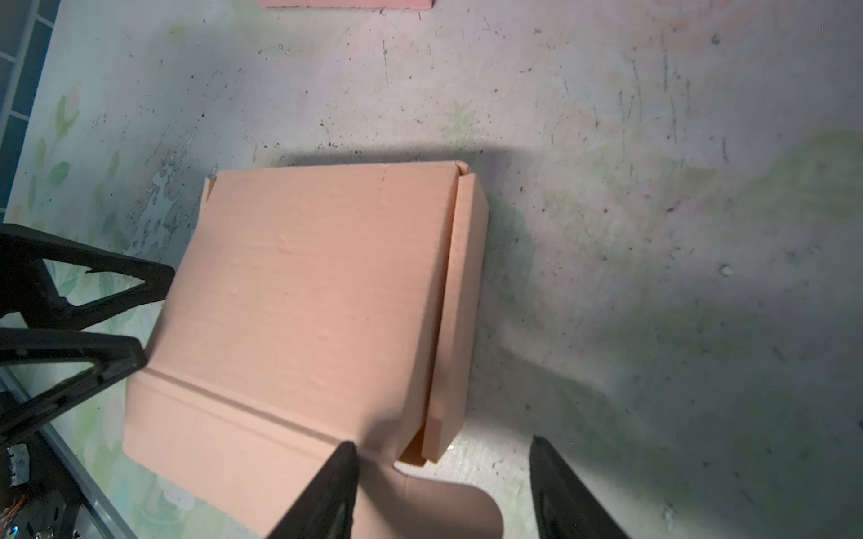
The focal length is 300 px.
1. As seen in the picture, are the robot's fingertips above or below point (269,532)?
above
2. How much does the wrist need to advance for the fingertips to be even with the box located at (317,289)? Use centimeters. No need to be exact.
approximately 5 cm
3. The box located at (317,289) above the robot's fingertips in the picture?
yes
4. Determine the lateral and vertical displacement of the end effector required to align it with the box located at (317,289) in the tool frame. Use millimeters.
left: 48 mm, up: 29 mm
